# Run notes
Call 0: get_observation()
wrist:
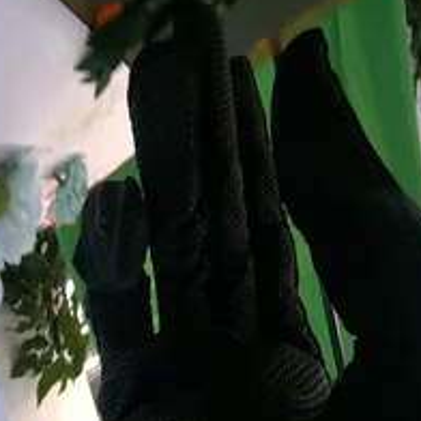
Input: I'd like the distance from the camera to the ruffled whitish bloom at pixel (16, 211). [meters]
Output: about 0.17m
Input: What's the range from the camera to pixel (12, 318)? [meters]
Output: about 2.66m
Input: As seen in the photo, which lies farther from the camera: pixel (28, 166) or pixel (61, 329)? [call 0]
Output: pixel (61, 329)
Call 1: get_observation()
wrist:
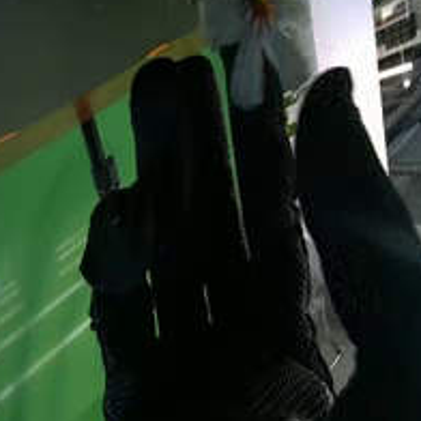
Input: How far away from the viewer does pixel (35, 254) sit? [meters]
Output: about 1.14m
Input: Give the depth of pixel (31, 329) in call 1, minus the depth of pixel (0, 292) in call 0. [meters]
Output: -1.27m
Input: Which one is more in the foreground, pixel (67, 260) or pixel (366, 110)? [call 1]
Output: pixel (67, 260)
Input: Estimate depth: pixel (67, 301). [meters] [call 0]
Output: about 2.93m
